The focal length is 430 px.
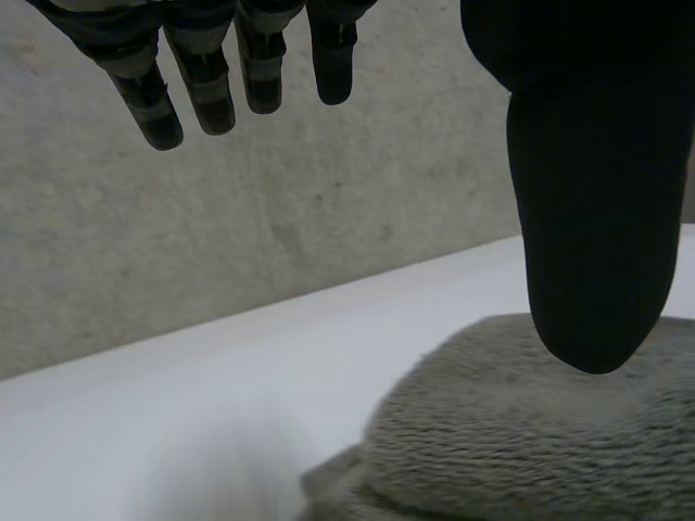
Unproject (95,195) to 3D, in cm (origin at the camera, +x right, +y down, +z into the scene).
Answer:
(-34.2, -9.2, 57.1)

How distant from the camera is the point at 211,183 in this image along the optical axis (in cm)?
63.1

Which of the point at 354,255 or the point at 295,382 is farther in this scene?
the point at 354,255

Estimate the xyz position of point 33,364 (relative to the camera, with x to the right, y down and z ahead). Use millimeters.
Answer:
(-419, 133, 561)

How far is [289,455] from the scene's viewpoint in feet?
0.967

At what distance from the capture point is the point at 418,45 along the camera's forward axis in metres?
0.749

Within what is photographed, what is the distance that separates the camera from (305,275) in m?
0.705

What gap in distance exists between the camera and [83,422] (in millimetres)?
389

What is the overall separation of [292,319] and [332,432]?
0.935ft

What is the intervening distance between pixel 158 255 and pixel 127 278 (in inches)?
2.01

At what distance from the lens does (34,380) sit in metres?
0.527

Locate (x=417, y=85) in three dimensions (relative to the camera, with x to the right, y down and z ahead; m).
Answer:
(0.123, -0.319, 0.756)

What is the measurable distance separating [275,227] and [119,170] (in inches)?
9.06

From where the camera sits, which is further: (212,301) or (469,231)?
(469,231)

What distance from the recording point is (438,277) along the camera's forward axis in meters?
0.675

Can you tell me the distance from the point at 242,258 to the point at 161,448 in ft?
1.201

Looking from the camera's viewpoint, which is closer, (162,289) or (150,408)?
(150,408)

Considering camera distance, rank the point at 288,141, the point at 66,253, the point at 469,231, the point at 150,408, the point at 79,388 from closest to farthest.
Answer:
the point at 150,408 < the point at 79,388 < the point at 66,253 < the point at 288,141 < the point at 469,231

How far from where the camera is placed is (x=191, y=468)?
0.298m

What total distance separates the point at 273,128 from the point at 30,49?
12.37 inches

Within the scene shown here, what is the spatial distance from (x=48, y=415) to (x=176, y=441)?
0.181m

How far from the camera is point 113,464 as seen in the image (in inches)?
12.47

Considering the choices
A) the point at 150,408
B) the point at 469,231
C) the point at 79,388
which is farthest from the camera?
the point at 469,231
